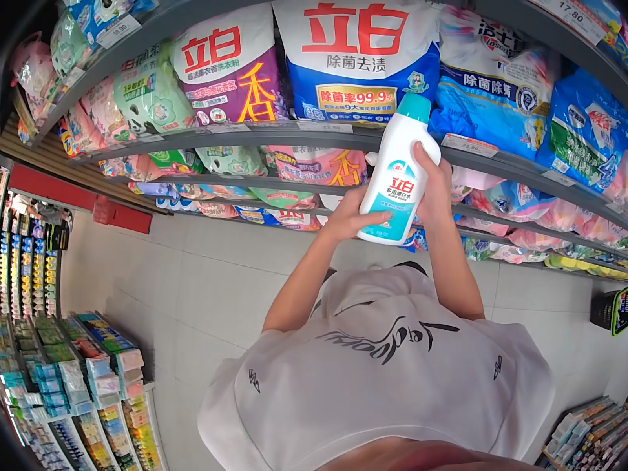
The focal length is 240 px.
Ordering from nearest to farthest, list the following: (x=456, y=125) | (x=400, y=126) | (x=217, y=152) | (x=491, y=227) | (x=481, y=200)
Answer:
(x=400, y=126), (x=456, y=125), (x=481, y=200), (x=217, y=152), (x=491, y=227)

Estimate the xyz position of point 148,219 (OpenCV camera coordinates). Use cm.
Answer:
(-162.2, -16.2, 194.9)

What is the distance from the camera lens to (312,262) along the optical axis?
0.428 meters

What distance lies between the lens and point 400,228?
0.380m

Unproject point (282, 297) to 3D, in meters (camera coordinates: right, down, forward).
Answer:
(-0.061, 0.116, 0.445)

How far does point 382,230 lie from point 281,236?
59.62 inches

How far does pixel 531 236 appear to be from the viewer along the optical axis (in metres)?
0.723

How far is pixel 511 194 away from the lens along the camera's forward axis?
46.3 cm

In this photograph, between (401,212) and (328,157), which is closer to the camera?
(401,212)

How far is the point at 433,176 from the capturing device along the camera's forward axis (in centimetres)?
30.4

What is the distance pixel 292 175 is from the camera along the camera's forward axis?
0.670 meters

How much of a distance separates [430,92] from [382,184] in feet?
0.573

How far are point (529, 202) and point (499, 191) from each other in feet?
0.413

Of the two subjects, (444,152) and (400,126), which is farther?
(444,152)

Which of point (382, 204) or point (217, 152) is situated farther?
point (217, 152)

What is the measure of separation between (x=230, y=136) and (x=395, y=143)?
0.380 meters

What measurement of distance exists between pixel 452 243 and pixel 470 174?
20.6 centimetres

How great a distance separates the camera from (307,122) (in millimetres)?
406

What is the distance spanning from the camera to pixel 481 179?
1.374 feet

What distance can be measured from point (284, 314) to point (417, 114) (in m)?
0.408

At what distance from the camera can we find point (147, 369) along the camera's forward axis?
1.864m

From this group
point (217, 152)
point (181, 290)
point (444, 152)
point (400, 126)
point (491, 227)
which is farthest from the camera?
point (181, 290)

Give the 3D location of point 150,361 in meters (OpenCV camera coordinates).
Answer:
(-1.789, 1.334, 1.893)
